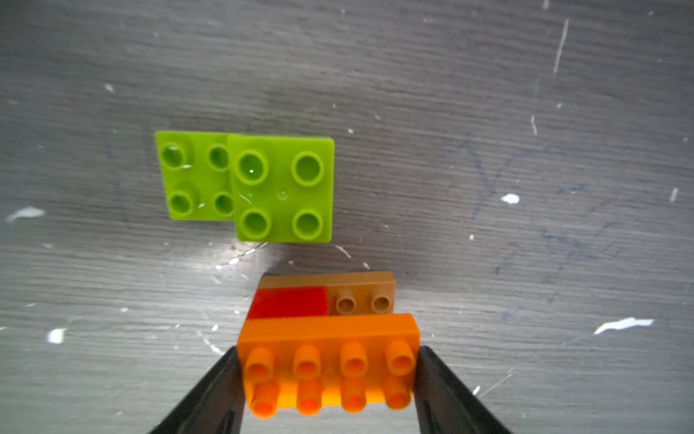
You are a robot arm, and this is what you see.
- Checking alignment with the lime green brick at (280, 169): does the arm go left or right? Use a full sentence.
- For alignment with the lime green brick at (280, 169), the direction of travel is left.
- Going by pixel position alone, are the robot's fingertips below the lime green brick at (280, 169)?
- Yes.
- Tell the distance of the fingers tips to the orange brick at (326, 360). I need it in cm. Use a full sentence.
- Measured from the fingertips, the orange brick at (326, 360) is 1.6 centimetres away.
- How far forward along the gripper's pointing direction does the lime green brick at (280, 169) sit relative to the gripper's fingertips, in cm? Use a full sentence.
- Along where the gripper points, the separation between its tips and the lime green brick at (280, 169) is 0.5 centimetres.
